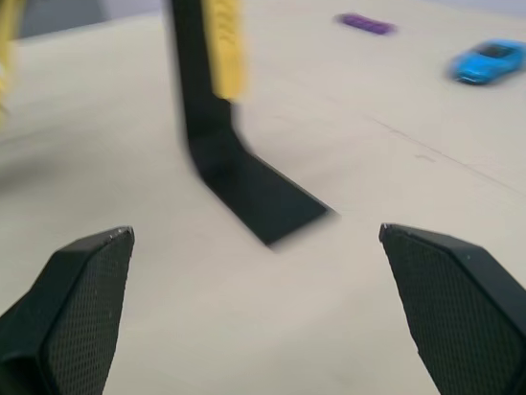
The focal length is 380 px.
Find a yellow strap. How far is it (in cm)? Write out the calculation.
Position in the image: (226, 47)
Opposite edges: (206, 35), (241, 32)
Apparent size = sqrt((241 - 206)^2 + (35 - 32)^2) = 35 px
True size ≈ 2.2 cm
Distance from the camera = focal length * true size / apparent size = 380 * 2.2 / 35 = 23.9 cm
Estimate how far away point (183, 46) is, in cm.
25.4
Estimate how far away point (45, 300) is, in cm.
6.2
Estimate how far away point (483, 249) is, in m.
0.07
